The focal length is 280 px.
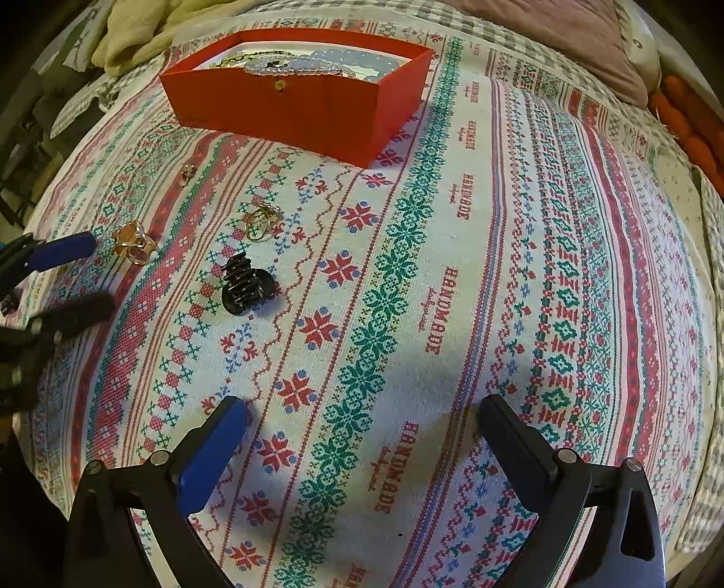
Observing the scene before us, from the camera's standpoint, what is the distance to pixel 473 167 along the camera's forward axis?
14.3 cm

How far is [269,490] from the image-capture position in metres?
0.092

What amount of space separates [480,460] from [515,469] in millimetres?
27

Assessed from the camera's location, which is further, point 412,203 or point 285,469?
point 412,203

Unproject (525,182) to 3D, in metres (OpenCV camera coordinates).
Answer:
(0.102, -0.085, 0.139)

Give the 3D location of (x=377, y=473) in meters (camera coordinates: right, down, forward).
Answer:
(0.006, 0.060, 0.097)

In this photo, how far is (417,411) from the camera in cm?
10.5

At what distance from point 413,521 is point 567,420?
84mm

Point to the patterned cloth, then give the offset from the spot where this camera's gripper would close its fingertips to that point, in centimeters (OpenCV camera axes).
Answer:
(452, 271), offset (4.0, -5.8, -0.8)

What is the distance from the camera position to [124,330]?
108 mm

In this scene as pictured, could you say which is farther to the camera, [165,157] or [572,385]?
[165,157]

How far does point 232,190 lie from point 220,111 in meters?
0.070

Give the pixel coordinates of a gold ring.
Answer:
(132,241)

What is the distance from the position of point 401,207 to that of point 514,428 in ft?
0.361

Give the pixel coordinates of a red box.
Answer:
(294, 104)

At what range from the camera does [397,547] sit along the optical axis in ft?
0.280

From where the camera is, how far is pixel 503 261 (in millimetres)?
122

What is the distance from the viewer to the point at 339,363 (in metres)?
0.111

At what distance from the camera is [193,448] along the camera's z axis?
0.068 m

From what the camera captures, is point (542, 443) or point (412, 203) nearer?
point (542, 443)
